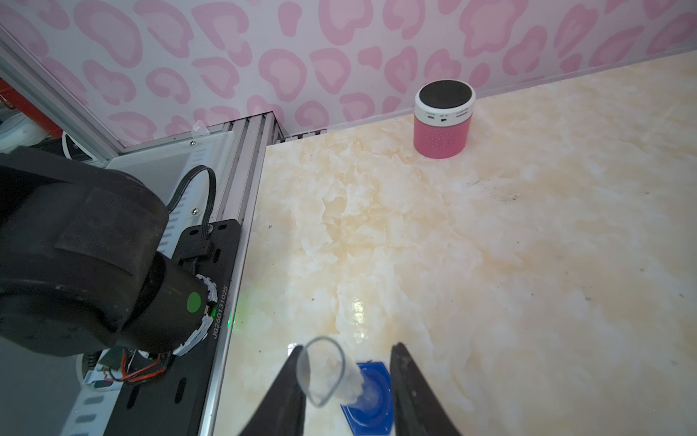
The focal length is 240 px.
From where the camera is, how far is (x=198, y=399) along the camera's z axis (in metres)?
0.183

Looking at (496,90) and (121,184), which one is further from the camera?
(496,90)

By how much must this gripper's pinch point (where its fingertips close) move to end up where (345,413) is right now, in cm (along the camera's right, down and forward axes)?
(0.0, 7.5, 7.3)

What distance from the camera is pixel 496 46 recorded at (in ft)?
1.220

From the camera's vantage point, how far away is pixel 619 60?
39.6 centimetres

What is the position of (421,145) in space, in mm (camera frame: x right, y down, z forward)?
(89, -81, 289)

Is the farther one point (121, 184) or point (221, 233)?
point (221, 233)

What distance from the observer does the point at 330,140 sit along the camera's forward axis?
34.8 cm

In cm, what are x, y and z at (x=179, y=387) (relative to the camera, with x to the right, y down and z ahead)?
(-13.0, 12.3, 19.0)

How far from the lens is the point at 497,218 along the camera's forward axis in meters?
0.231

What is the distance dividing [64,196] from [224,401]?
0.163m

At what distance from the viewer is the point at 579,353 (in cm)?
16.4

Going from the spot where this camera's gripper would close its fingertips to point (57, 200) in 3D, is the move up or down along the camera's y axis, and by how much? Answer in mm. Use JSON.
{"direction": "up", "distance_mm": 59}

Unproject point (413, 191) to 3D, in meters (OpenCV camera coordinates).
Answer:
(0.073, -0.027, 0.268)

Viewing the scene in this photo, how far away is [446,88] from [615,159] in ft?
0.588

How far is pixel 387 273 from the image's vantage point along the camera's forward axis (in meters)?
0.221

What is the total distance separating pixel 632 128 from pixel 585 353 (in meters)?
0.250

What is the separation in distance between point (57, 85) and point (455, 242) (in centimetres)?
58.3

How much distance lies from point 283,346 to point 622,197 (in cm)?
32.4

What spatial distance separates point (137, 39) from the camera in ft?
1.095

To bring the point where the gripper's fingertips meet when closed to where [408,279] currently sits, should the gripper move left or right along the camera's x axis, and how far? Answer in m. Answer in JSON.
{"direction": "right", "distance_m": 0.055}

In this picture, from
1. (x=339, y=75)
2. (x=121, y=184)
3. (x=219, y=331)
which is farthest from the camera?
(x=339, y=75)

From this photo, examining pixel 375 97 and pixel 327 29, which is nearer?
pixel 327 29

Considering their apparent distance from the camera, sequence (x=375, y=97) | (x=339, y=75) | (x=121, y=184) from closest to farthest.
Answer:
(x=121, y=184) < (x=339, y=75) < (x=375, y=97)

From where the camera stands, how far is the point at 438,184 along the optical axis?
10.52 inches

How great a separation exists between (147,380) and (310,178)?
0.233 meters

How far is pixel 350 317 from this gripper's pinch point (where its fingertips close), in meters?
0.114
